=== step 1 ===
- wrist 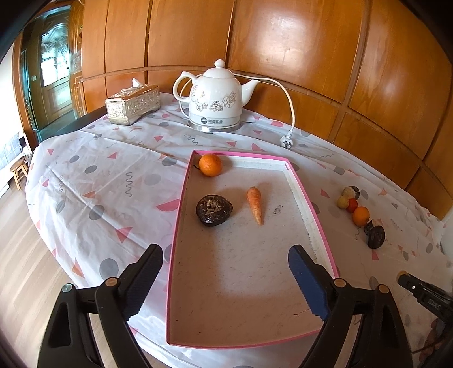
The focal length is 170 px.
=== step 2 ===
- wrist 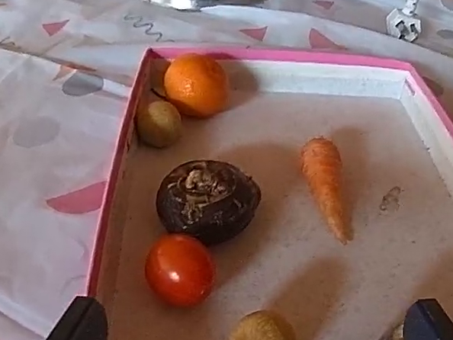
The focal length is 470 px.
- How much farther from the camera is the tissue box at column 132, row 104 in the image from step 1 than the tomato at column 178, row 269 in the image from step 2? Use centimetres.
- 24.6 cm
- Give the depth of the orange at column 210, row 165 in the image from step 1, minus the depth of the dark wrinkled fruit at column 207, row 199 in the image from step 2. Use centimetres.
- 7.7 cm
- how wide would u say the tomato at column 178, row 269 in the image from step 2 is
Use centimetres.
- about 3.0 cm
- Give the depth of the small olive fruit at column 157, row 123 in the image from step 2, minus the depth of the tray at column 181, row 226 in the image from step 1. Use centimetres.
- 3.9 cm
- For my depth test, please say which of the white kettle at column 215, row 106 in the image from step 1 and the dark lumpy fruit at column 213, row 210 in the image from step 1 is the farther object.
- the white kettle
